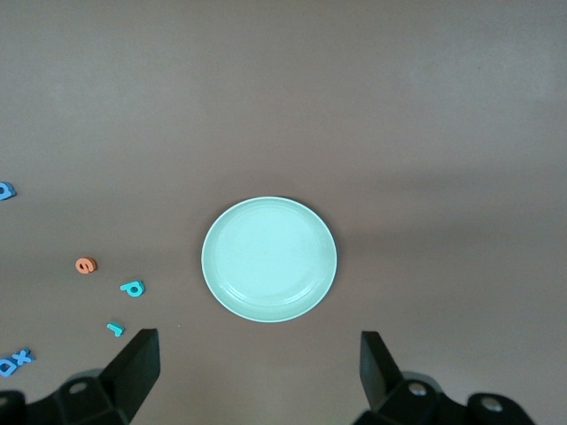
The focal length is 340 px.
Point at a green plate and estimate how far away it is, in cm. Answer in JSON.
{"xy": [270, 258], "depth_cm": 52.4}
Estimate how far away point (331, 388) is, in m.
0.59
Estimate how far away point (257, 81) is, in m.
0.46
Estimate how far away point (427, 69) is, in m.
0.46
